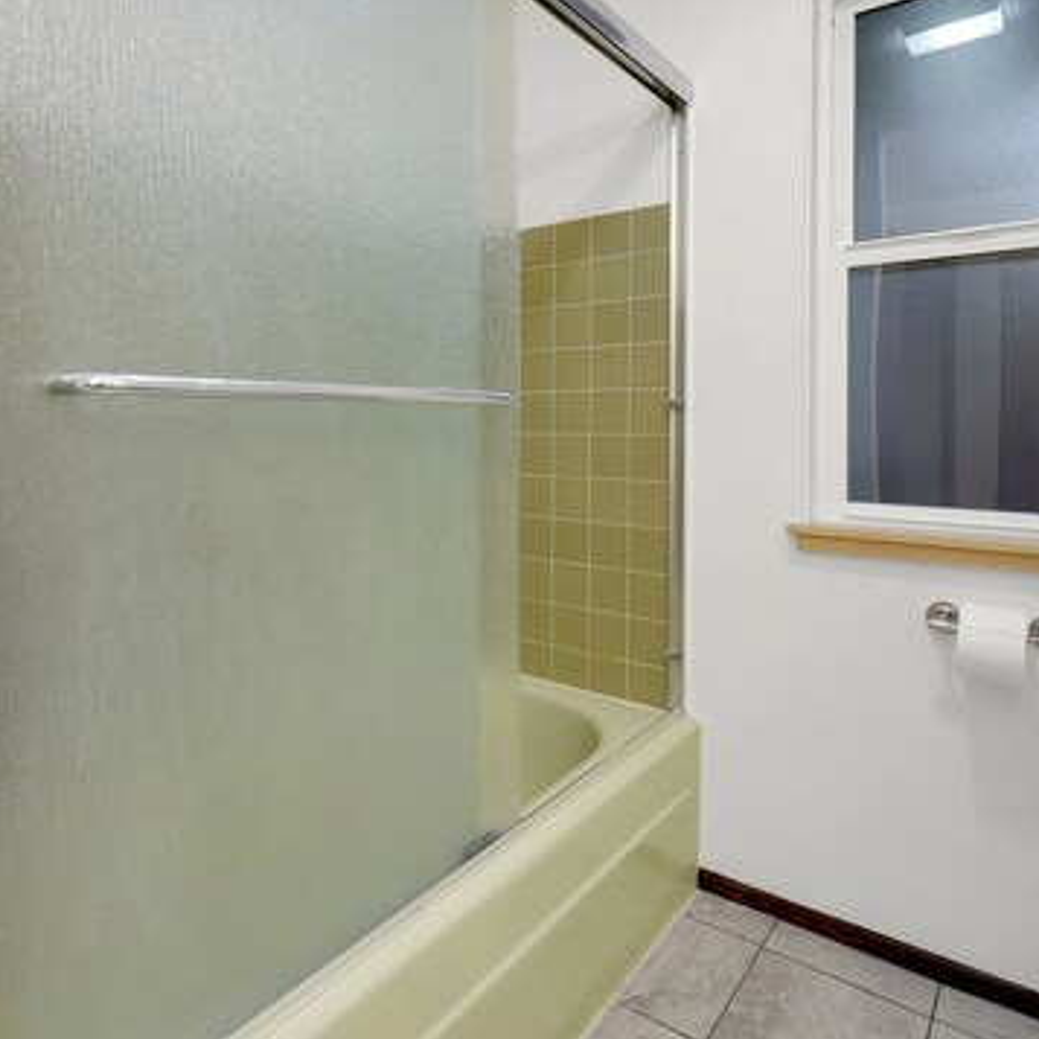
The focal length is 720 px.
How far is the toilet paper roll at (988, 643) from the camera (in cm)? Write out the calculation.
Edge pixels: (992, 605), (992, 683)
True span ≈ 15.0 cm
Apparent span = 683 − 605 = 78 px
Distance = focal length × true span / apparent span = 720 × 15.0 / 78 = 138.5 cm
